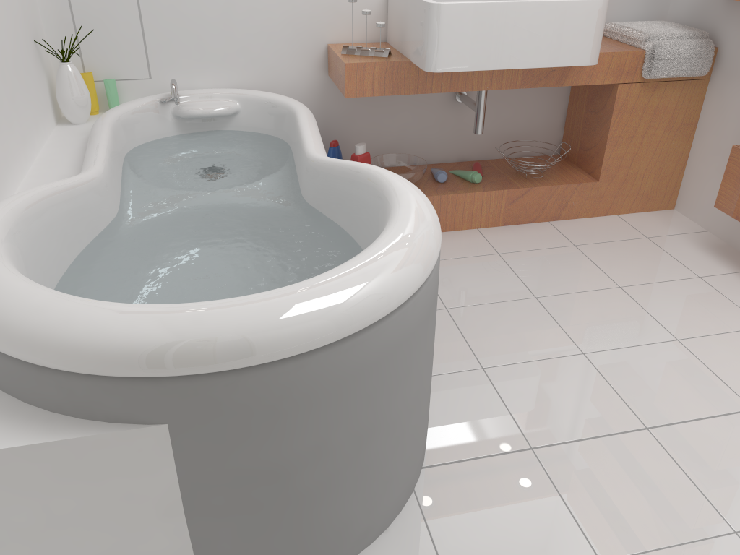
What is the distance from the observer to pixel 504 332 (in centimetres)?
208

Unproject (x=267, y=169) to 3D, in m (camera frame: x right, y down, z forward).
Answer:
(-0.34, -0.36, 2.13)

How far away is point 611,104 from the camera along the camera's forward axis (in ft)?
8.58

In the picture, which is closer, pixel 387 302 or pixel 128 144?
pixel 387 302

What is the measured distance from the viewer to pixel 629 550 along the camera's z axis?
139cm

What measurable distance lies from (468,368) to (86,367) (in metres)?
1.20

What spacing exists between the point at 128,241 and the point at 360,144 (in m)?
1.14

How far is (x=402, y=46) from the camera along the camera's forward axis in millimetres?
2390

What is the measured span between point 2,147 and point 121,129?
52cm

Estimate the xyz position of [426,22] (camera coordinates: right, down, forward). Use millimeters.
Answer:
(184, -840, 2108)

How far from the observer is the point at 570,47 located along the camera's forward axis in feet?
7.30

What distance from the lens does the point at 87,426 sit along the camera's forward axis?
3.31 ft

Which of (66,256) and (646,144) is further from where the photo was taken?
(646,144)

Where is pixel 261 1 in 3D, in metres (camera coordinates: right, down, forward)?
(-0.41, -1.05, 2.43)

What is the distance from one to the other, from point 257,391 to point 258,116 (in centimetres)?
166

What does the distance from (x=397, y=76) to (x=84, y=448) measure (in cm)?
175

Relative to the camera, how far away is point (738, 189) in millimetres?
2337

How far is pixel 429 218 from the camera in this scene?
1.33m

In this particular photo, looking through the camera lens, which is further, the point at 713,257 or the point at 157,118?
the point at 713,257

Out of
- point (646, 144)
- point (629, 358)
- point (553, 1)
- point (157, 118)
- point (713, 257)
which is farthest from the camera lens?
point (646, 144)

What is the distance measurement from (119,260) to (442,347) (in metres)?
0.98

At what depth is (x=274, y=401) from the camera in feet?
3.42

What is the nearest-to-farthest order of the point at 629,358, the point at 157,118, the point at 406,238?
the point at 406,238 → the point at 629,358 → the point at 157,118
